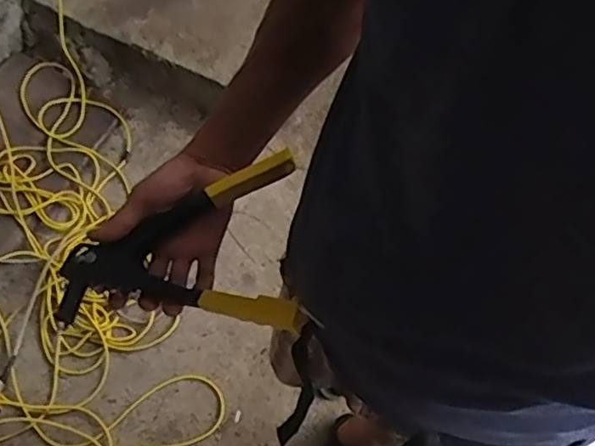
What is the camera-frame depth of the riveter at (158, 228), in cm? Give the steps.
Opposite edges: (56, 315), (301, 315)
Physical size parallel to the image plane ≈ 22.5 cm
Size in the image = 301 - 56 = 245 px
Focal length ≈ 620 px
Distance from the camera = focal length × physical size / size in the image = 620 × 22.5 / 245 = 56.9 cm
